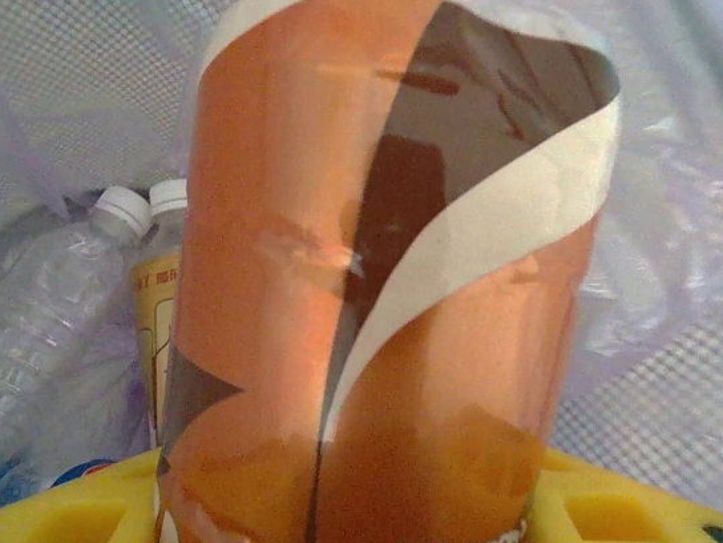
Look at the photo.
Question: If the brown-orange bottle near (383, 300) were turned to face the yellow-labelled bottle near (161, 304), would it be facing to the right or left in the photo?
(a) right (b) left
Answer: b

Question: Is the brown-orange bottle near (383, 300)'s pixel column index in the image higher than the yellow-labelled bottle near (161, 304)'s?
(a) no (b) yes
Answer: b

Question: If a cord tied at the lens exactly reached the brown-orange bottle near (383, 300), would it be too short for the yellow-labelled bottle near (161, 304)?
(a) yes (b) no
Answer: a

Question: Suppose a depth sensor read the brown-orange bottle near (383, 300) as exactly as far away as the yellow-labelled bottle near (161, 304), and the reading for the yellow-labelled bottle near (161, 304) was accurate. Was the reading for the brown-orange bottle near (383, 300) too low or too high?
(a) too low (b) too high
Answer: b

